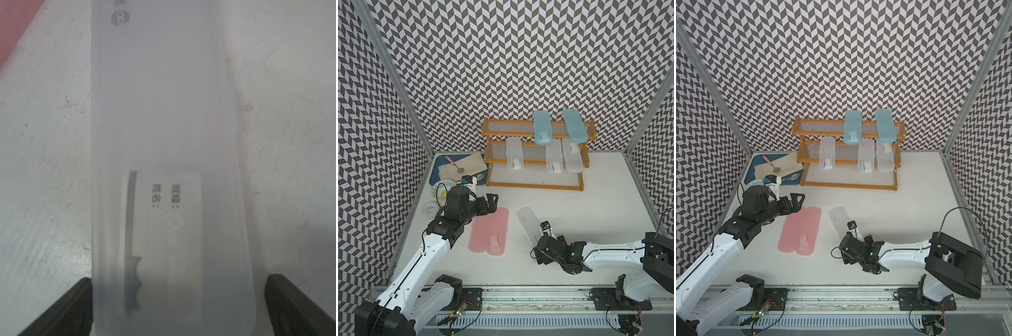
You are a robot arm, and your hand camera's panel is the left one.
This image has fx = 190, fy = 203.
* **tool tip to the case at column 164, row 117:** 85 millimeters.
